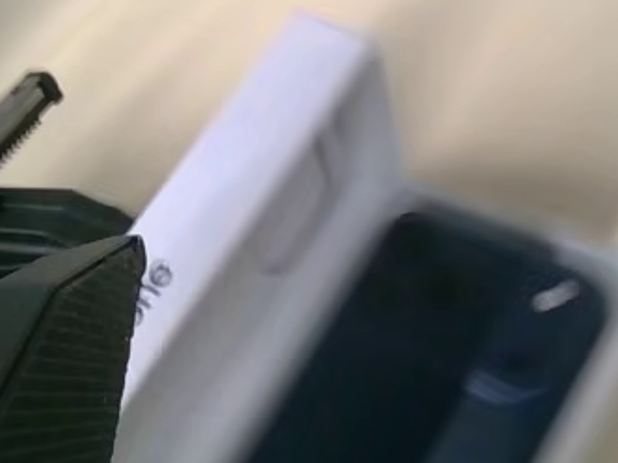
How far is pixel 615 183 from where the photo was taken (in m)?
0.22

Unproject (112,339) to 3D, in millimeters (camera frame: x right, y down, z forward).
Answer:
(-23, 13, 89)

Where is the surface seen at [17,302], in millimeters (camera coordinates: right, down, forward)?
(-29, 7, 75)

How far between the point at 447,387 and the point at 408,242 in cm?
5.0

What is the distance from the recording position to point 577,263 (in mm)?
204

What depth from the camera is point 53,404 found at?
0.234 feet

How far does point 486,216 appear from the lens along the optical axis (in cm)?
22.9

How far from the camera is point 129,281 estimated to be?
0.10 m

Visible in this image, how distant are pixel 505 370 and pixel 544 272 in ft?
0.10

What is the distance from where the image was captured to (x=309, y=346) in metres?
0.22

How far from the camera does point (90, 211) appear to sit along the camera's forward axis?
0.20 m

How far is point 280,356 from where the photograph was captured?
22.5 centimetres

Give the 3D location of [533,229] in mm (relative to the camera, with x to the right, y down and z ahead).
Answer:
(67, -1, 218)

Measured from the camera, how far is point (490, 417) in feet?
0.62
